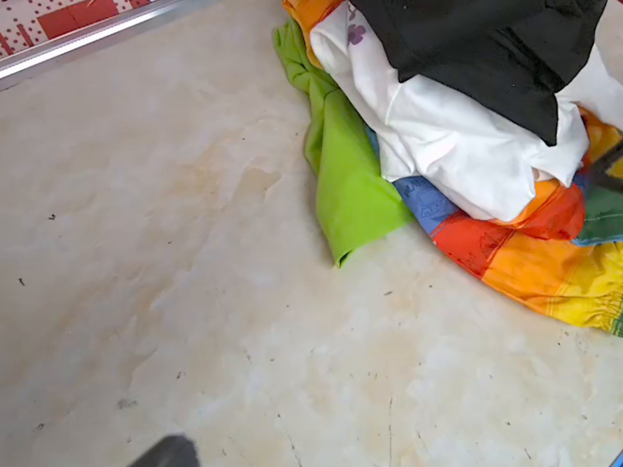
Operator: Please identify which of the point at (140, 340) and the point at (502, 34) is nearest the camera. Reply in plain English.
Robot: The point at (502, 34).
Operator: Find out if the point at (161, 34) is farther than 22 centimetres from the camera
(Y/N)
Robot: Y.
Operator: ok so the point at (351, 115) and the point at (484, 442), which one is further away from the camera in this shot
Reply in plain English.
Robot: The point at (351, 115) is the more distant one.
